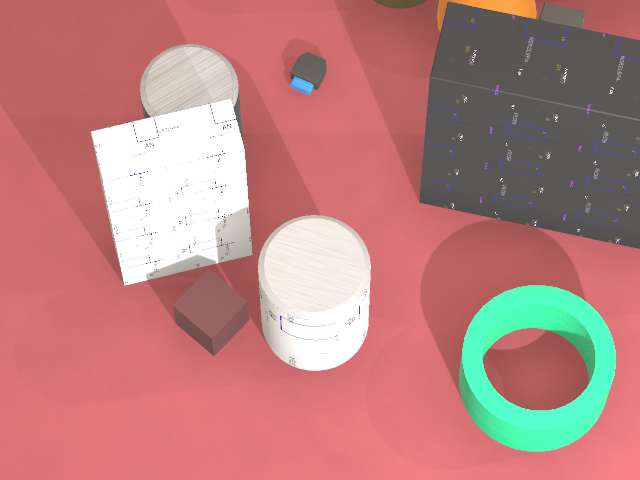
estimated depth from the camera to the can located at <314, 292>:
166 cm
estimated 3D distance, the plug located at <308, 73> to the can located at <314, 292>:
23 cm
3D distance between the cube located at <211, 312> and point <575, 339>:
25 cm
